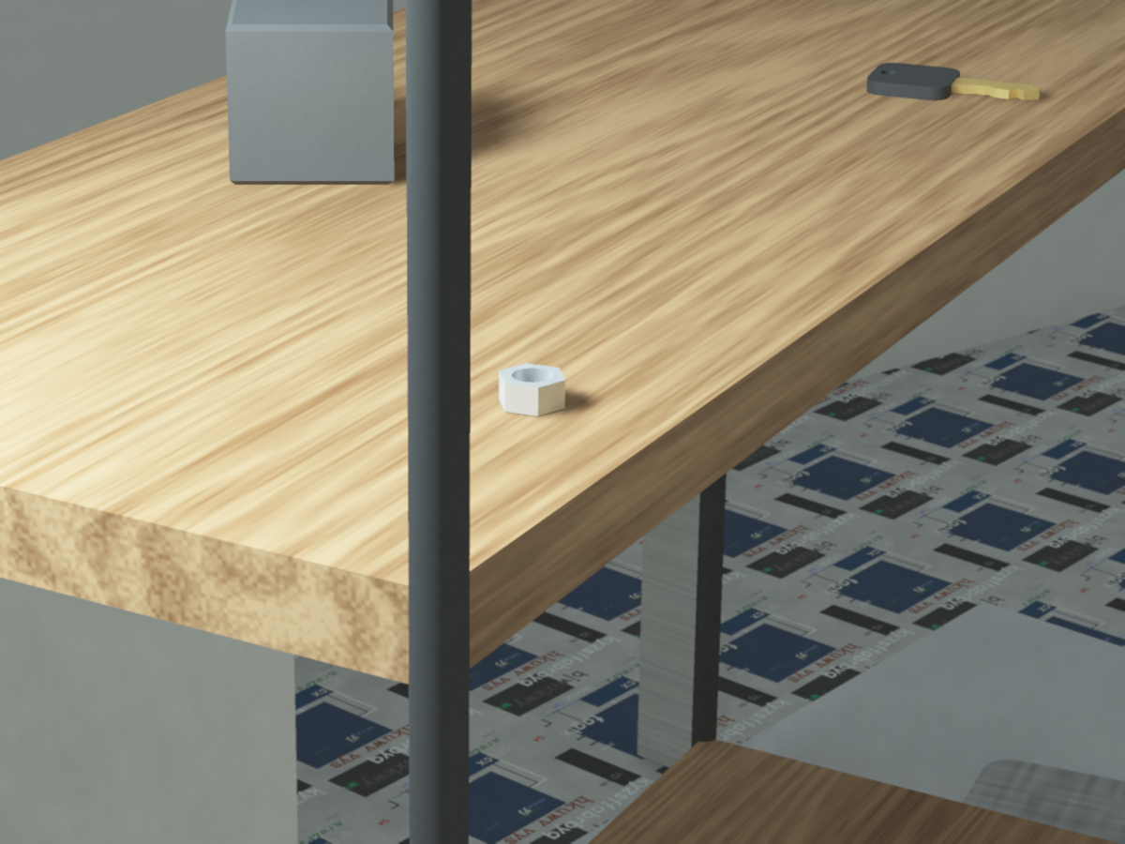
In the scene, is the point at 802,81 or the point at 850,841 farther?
the point at 850,841

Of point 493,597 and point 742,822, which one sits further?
point 742,822

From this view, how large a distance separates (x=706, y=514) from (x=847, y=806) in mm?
103

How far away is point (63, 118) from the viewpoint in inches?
121.86

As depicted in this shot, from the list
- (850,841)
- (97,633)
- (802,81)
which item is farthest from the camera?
(97,633)

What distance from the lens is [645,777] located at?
2.90 metres

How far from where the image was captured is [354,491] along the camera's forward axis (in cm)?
42.8

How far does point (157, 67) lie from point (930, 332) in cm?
131.8

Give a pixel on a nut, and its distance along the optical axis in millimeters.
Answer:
[532,390], 456 millimeters

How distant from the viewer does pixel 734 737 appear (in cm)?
298.3

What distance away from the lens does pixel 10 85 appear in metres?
3.04

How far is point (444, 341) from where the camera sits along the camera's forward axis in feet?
1.24

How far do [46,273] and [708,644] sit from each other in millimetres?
468

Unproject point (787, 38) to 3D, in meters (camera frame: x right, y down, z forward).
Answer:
(0.053, -0.090, 0.690)

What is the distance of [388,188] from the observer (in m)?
0.57

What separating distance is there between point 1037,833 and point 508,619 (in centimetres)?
53.2

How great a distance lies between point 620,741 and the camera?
9.748 ft

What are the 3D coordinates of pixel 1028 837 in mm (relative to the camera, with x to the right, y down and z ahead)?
(145, 130, 911)
